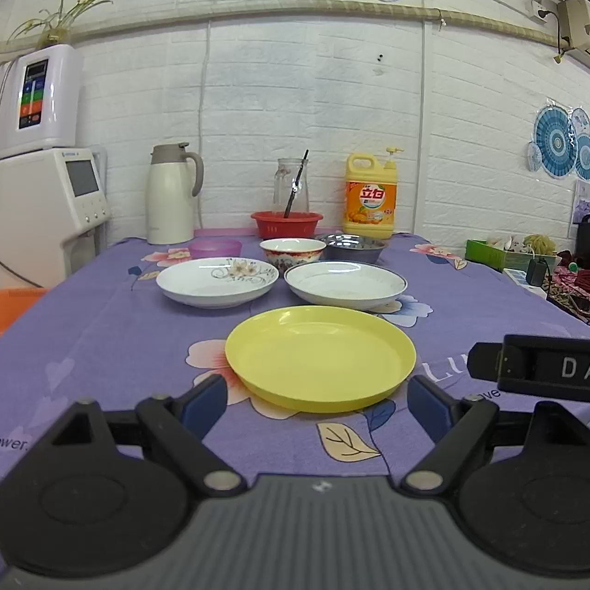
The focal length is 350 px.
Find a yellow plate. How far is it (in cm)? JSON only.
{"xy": [320, 359], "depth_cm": 34.0}
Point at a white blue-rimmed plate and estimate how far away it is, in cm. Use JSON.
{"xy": [345, 283], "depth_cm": 53.2}
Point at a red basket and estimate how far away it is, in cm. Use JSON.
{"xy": [286, 224], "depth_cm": 80.5}
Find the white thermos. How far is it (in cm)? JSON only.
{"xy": [169, 195], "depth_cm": 76.4}
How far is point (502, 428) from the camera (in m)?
0.087
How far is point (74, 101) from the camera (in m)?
0.619
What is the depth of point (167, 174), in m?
0.751
